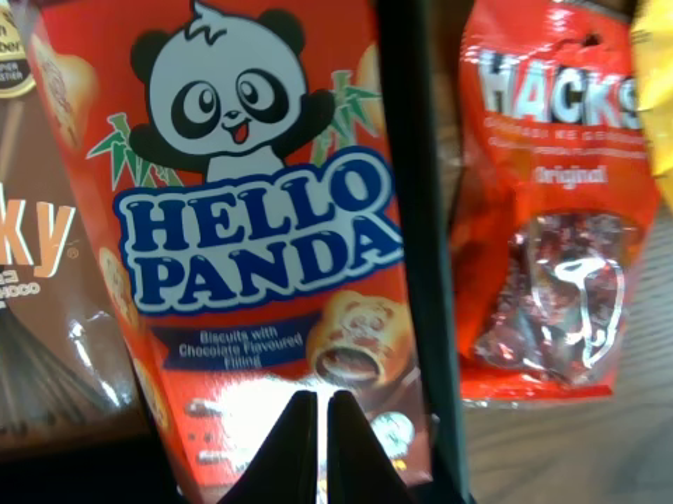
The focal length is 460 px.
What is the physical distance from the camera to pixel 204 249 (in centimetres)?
9.2

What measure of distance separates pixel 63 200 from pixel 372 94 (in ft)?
0.346

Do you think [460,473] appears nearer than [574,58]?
Yes

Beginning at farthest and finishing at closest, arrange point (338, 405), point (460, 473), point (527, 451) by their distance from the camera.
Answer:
point (527, 451), point (460, 473), point (338, 405)

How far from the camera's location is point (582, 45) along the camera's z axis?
0.175m

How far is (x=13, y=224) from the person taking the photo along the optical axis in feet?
0.449

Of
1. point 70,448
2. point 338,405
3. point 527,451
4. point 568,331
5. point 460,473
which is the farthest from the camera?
point 527,451

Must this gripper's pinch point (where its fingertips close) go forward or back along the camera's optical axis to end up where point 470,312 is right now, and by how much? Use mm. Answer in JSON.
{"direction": "forward", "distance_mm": 80}

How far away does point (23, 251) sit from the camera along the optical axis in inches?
5.48

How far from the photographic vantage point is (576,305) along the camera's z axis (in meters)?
0.184

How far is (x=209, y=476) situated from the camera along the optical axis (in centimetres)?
10.9

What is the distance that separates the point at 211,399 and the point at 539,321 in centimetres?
13.3

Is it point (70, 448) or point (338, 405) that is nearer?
point (338, 405)

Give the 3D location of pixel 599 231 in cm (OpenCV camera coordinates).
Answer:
(10.1, -0.8, 17.9)

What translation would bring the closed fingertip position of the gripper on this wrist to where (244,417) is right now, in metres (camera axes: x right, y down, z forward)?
(-0.017, 0.005, 0.010)

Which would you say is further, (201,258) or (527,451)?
(527,451)

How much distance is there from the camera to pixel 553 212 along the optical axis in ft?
0.567

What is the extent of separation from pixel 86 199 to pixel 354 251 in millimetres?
57

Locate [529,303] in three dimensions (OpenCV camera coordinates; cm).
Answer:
(7.4, 2.0, 17.7)

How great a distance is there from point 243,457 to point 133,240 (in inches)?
2.27

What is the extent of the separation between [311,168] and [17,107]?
10.0cm

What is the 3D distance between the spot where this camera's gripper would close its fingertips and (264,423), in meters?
0.018

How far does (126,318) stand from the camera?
9.9 centimetres

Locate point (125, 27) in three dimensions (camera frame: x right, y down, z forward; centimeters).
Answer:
(-3.8, -4.0, 8.0)

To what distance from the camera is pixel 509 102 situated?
16.5 cm

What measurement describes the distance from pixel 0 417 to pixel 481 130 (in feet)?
0.635

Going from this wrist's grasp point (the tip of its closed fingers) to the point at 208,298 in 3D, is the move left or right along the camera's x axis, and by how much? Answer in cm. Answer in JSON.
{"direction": "left", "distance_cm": 2.3}
